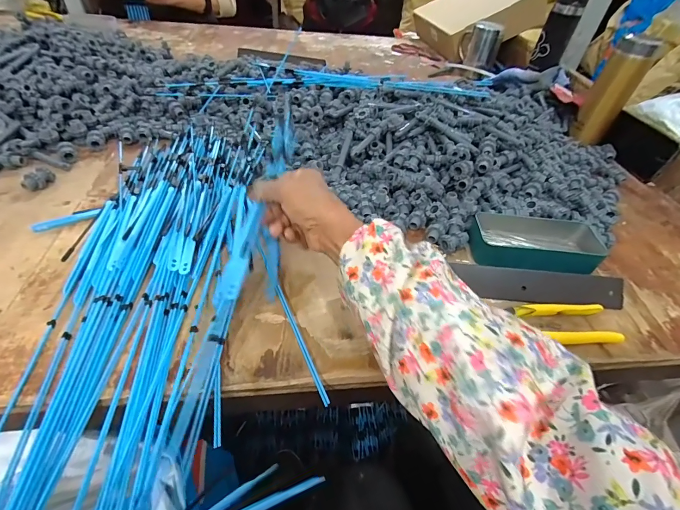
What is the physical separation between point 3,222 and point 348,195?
434mm

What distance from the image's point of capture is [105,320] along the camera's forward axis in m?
0.324

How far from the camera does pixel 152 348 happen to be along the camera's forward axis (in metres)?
0.313

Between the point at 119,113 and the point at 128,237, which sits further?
the point at 119,113

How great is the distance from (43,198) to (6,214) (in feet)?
0.147

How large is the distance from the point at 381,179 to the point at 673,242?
1.427ft

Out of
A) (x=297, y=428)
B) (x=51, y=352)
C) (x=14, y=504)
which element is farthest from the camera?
(x=297, y=428)

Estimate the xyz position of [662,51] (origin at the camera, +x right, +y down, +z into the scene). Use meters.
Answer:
(1.712, -1.080, 1.830)

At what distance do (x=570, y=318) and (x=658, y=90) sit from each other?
234.7 centimetres

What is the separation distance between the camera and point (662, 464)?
0.176 m

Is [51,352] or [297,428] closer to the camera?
[51,352]

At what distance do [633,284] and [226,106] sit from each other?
684mm

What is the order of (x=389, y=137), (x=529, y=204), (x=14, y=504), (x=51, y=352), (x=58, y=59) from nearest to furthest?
(x=14, y=504) → (x=51, y=352) → (x=529, y=204) → (x=389, y=137) → (x=58, y=59)

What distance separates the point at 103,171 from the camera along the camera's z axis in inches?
20.61

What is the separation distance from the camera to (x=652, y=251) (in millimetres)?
480

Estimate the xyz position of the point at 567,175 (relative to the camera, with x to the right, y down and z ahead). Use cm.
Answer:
(35.3, -12.4, 53.4)

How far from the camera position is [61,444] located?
25.3 centimetres

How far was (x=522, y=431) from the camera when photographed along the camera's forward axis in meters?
0.198

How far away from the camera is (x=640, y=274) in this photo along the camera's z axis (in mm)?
449

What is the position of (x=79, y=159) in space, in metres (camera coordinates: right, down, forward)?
(-0.408, -0.149, 0.538)

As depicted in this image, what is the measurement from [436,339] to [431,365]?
0.020m

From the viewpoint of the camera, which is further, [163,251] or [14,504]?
[163,251]

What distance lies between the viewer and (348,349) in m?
0.340
